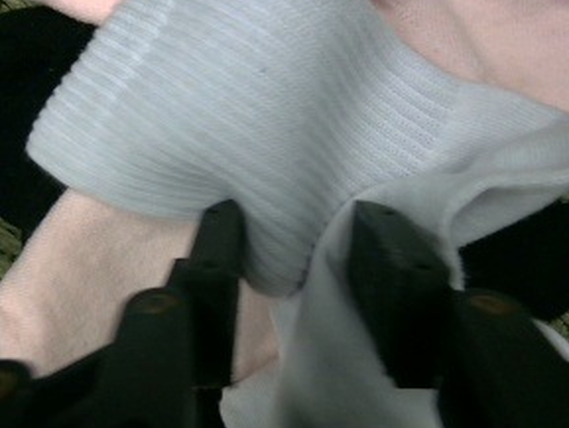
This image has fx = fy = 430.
Looking at this photo, what's the depth of the pink sock at [87, 269] in inches? Leave out the unit. Answer: 3.5
Which is more close to camera, the spot at pixel [296, 292] or the white ribbed sock at [256, 111]? Answer: white ribbed sock at [256, 111]
Report the depth value at the spot at pixel [384, 233]. Report lengths in inches. Leave out the unit. Answer: 3.1
How do the spot at pixel [115, 217] and the spot at pixel [505, 24] compare, which is closer to the camera? Answer: spot at pixel [115, 217]
